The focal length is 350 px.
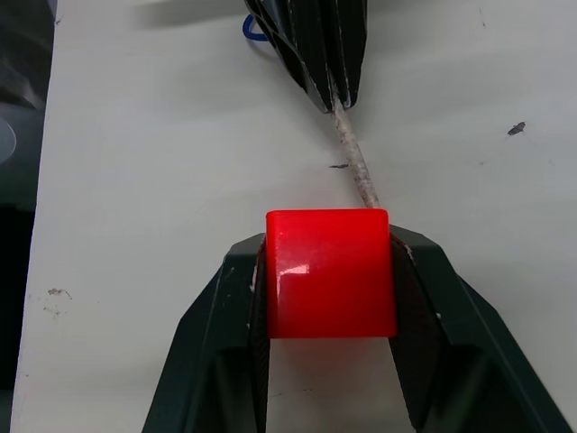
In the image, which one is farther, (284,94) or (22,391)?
(284,94)

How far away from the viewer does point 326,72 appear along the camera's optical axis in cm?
9.8

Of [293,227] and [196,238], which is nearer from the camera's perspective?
[293,227]

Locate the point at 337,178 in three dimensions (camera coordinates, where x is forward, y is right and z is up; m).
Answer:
(0.115, 0.016, 0.011)

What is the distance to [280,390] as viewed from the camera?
0.088m

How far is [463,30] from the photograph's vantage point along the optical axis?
13.6 centimetres

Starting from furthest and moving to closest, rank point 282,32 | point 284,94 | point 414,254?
point 284,94 → point 282,32 → point 414,254

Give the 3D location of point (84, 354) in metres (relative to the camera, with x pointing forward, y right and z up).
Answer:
(0.101, -0.059, -0.041)

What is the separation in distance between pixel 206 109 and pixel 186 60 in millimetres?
25

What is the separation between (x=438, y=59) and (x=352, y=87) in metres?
0.053

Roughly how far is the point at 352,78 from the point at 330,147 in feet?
0.083

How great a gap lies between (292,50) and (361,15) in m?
0.021

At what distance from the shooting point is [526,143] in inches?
4.70

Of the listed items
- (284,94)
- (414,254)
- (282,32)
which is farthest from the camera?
(284,94)

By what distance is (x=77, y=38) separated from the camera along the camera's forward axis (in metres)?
0.143

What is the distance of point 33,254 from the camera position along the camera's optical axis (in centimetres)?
11.2

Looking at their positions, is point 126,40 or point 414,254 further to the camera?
point 126,40

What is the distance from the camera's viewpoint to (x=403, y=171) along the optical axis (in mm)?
115

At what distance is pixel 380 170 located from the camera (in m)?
0.116

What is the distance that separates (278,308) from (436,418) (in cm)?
3.7

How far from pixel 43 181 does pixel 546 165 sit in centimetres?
17.1

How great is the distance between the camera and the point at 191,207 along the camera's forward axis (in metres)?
0.115

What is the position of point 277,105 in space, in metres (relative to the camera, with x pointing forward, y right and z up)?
(0.126, -0.004, 0.038)
